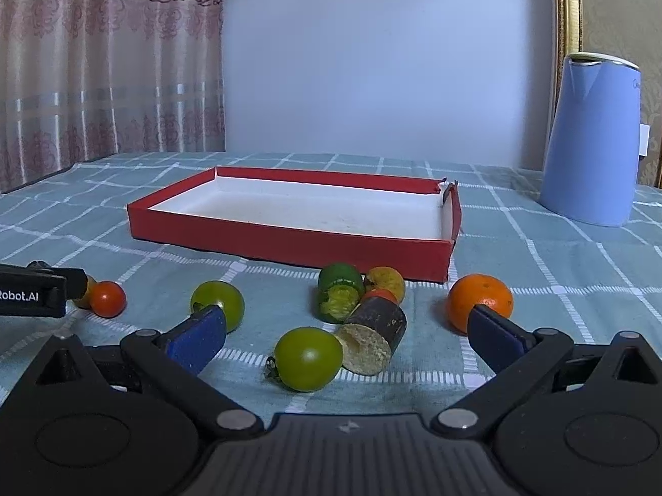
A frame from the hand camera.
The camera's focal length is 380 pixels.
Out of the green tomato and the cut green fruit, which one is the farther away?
the cut green fruit
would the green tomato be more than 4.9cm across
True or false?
false
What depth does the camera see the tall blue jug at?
40.4cm
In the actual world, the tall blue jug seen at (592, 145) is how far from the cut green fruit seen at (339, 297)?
38.8cm
